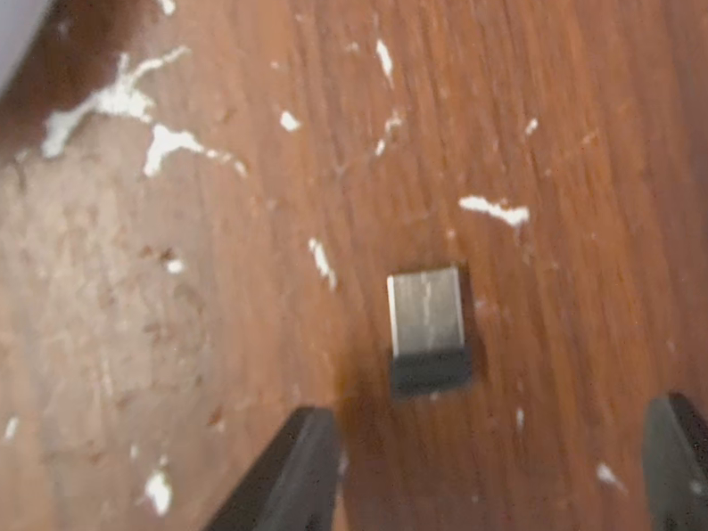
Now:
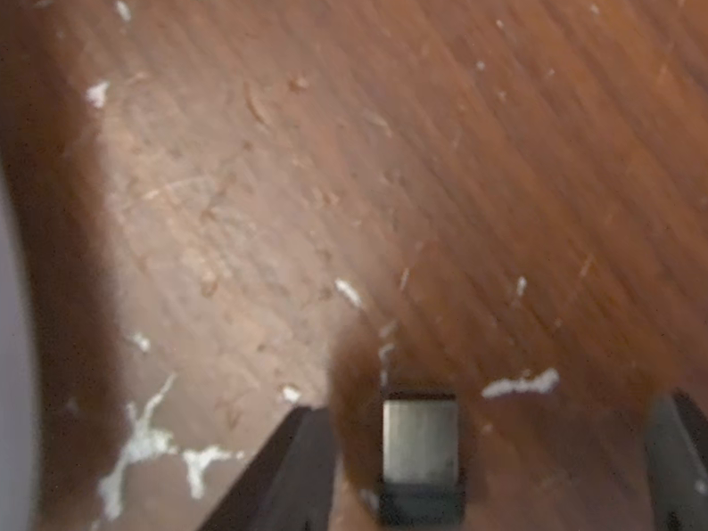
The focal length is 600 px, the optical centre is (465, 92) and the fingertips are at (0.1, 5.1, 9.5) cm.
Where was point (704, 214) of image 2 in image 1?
[695, 141]
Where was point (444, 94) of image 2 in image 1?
out of view
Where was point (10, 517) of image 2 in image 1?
out of view
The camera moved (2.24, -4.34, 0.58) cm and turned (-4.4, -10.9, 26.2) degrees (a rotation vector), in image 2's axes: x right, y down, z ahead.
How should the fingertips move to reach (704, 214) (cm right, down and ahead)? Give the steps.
Same point in image 1: (695, 141)
Lens distortion: small
With the camera's turn undone = (695, 141) rotated by (4.4, 10.9, -26.2) degrees = (822, -46)
Disparity in y = -46 - 214 = -260 px
Pixels from centre = -46 - 92 = -138 px
Depth = (focal length * move down - pixels from centre * move ahead) / disparity = (600 * (-4.34) - (-138) * 0.58) / (-260) = (-2604 - (-80.04)) / (-260) = -2523.96 / (-260) = 9.7 cm
Right of the camera ≈ 3.8 cm
Down from the camera ≈ 1.8 cm
From the fingertips = (right, down, depth) - fingertips = (3.8, 1.8, 9.7) - (0.1, 5.1, 9.5) = (3.7, -3.3, 0.2) cm
If I closed now, would that point be between the fingertips? no
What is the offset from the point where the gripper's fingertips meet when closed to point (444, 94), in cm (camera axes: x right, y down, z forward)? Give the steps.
Same point in image 1: out of view, so can't triangulate
Depth ≈ 10.1 cm
Right of the camera = (x - centre x) * depth / focal length = (444 - 465) * 10.1 / 600 = -0.4 cm
Down from the camera = (y - centre y) * depth / focal length = (94 - 92) * 10.1 / 600 = 0.0 cm
From the fingertips = (right, down, depth) - fingertips = (-0.4, 0.0, 10.1) - (0.1, 5.1, 9.5) = (-0.5, -5.1, 0.6) cm
If I closed now, would that point be between the fingertips? no
